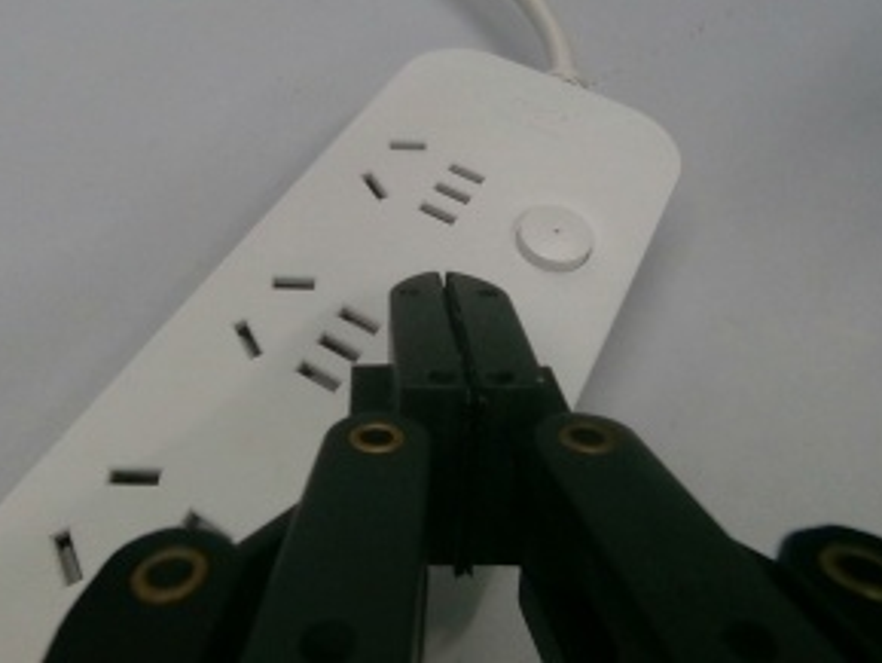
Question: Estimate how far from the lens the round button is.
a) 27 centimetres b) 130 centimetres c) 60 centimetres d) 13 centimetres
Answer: d)

